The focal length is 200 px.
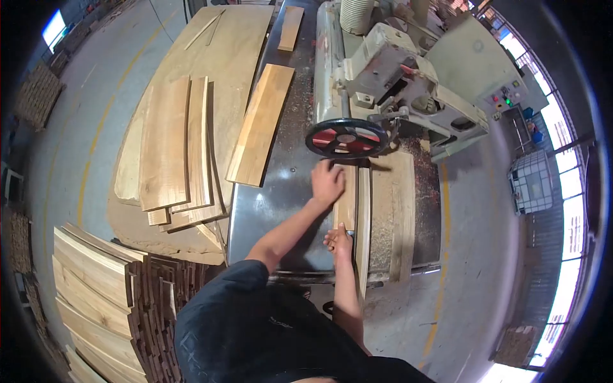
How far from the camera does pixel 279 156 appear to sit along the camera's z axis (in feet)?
2.15

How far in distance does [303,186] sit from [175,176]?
16.78 inches

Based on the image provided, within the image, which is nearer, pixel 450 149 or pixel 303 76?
pixel 303 76

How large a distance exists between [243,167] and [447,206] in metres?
2.38

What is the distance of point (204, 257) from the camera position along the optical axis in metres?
0.59

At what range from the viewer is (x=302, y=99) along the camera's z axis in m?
0.72

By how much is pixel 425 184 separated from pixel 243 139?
0.79 metres

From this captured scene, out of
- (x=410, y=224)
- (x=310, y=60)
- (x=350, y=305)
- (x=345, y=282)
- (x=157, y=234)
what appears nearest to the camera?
(x=350, y=305)

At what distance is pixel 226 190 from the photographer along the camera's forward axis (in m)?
0.61

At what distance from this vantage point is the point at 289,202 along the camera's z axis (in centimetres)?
64.1

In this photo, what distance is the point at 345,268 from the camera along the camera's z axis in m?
0.51

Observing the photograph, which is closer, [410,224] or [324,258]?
[324,258]

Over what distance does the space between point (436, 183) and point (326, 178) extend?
594 millimetres

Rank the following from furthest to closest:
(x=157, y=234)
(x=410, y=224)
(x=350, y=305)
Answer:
(x=410, y=224), (x=157, y=234), (x=350, y=305)

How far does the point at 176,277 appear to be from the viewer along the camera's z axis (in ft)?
2.06

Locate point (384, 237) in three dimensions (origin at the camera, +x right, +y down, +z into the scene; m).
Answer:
(0.308, 0.171, 0.679)

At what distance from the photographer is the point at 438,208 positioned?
0.76 m

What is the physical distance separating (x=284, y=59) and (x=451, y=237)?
256.0 centimetres

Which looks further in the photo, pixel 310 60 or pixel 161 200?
pixel 310 60

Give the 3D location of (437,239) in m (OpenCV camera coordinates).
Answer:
(0.623, 0.219, 0.735)

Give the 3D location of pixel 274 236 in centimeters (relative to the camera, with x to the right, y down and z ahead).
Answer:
(-6.4, 10.2, 43.8)

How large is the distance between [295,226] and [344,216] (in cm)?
21.9

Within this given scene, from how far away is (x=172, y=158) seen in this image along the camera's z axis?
526 millimetres
